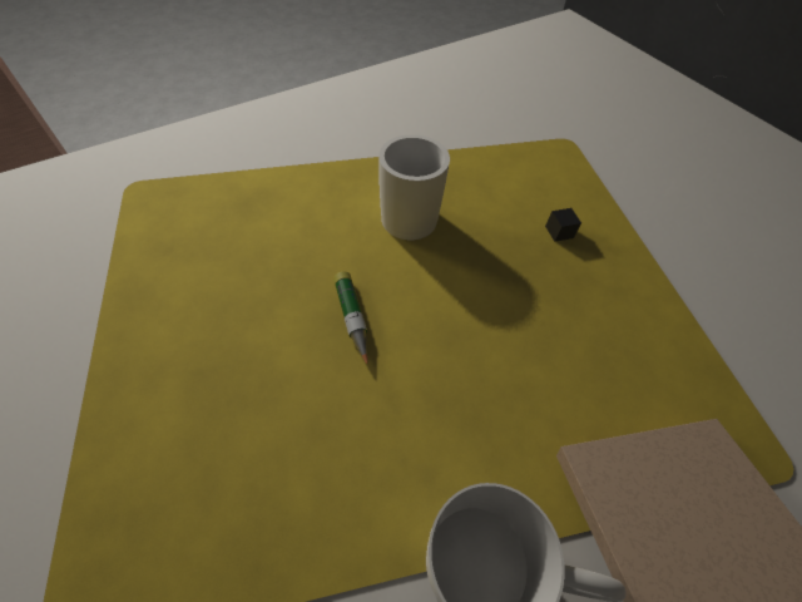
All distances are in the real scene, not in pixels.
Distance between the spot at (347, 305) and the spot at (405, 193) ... 10.9 centimeters
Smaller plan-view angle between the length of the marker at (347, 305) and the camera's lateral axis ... 73°
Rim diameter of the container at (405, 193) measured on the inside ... 5.3 centimeters
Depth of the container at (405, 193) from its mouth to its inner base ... 7.1 centimeters
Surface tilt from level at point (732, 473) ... 12°
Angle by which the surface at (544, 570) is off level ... 86°
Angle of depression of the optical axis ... 56°
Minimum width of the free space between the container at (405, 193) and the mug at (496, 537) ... 23.7 centimeters
